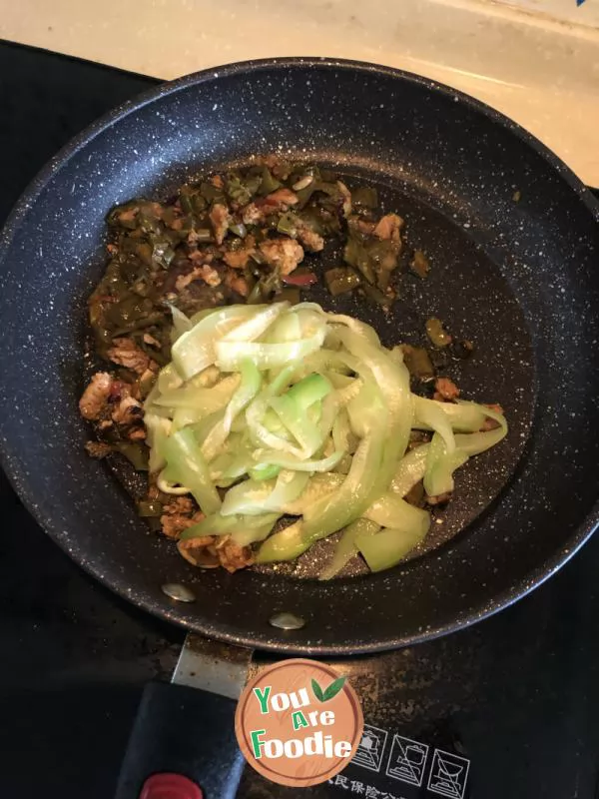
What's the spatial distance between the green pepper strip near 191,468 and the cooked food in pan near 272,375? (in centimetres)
5.0 cm.

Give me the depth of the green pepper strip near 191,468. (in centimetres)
41.3 cm.

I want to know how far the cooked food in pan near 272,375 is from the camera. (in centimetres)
42.5 cm.

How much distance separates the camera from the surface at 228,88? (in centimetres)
45.1 cm.

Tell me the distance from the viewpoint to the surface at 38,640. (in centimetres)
41.8 cm.

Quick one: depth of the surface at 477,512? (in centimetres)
43.5 cm.

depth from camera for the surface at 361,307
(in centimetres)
45.3 cm.

